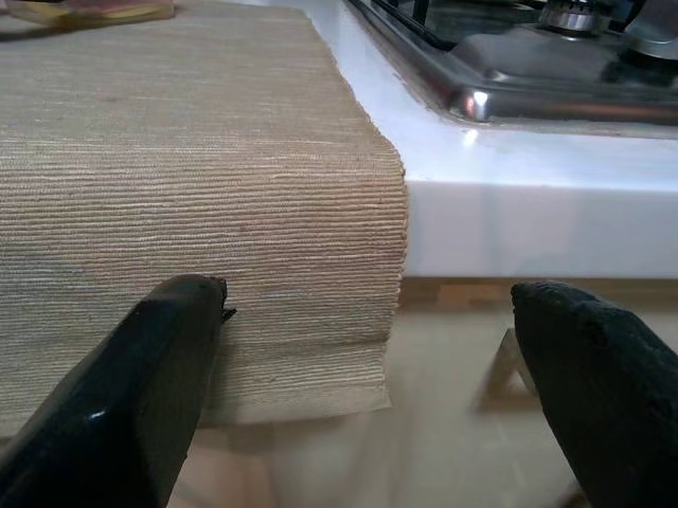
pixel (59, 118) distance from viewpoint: 5 inches
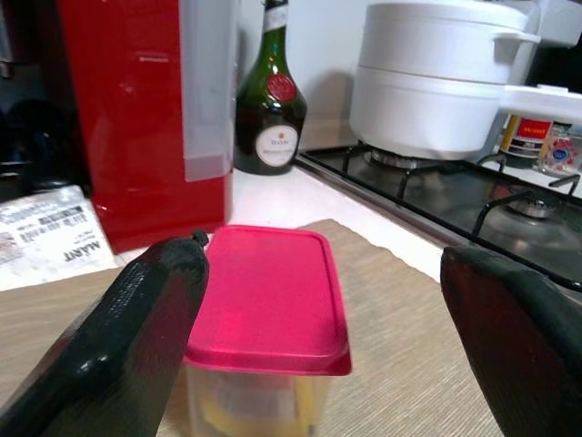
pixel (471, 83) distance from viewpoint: 16 inches
